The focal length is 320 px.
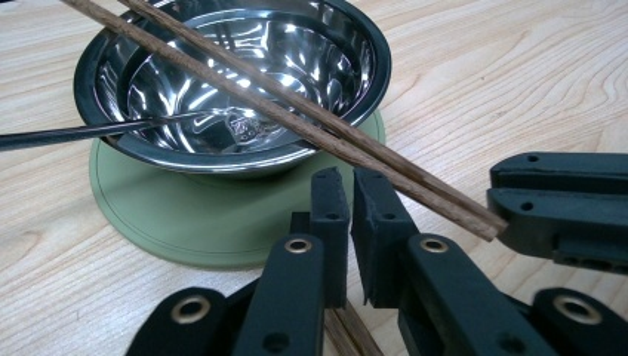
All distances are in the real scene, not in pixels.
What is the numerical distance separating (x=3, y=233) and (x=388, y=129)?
0.657ft

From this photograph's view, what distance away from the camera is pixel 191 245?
5.64 inches

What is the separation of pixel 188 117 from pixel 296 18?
0.277ft

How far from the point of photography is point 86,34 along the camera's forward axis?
0.791ft

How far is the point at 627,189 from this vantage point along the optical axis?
0.274 feet

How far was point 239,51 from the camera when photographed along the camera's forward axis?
0.618 feet

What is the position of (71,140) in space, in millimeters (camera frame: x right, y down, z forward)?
(-77, -12, 102)

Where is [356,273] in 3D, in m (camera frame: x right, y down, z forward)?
(0.018, 0.041, 0.137)

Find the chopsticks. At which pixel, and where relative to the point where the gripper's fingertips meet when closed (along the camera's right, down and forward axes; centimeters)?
(296, 122), offset (-1.5, -2.6, -0.6)

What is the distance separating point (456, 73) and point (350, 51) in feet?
0.326

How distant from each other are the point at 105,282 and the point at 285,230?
79 millimetres

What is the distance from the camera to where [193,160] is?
0.110m

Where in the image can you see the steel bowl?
[239,82]

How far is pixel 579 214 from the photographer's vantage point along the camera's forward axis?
8.2 centimetres

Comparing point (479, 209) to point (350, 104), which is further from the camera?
point (350, 104)

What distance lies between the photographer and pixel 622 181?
0.273 ft

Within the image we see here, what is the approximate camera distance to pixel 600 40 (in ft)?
0.824

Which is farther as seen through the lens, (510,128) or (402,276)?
(510,128)

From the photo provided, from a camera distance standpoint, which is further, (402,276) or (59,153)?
(59,153)
